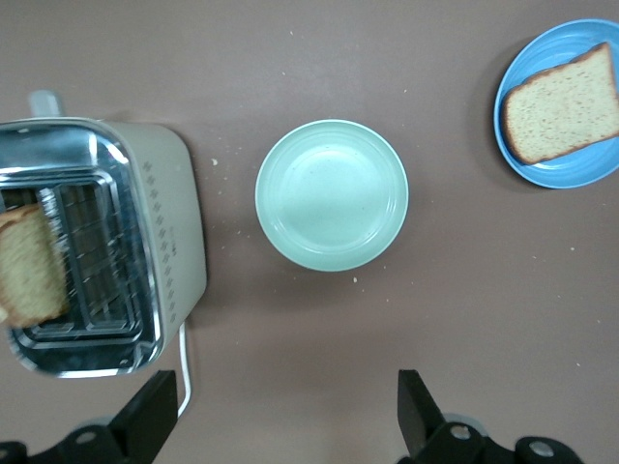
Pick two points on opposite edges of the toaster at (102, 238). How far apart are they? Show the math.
Real size ~ 24.5 cm
Endpoints: (95, 120), (111, 374)
Size in the image = sqrt((111 - 95)**2 + (374 - 120)**2) = 255 px
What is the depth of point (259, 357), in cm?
57.4
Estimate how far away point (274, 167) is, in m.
0.489
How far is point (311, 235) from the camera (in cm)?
52.0
